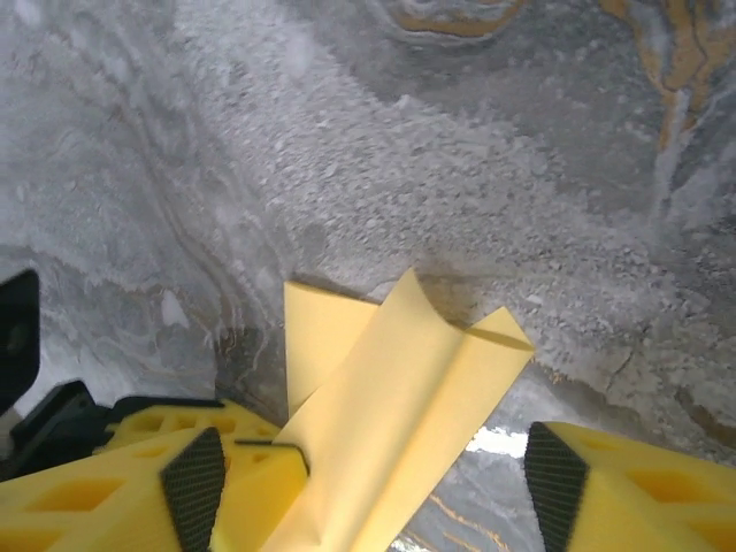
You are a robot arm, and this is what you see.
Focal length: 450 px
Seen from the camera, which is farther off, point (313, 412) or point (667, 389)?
point (313, 412)
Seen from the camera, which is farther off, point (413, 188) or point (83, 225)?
point (83, 225)
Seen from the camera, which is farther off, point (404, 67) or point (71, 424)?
point (71, 424)
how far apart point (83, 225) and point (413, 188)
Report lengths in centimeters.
20.9
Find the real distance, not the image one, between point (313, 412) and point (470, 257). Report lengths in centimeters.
8.0
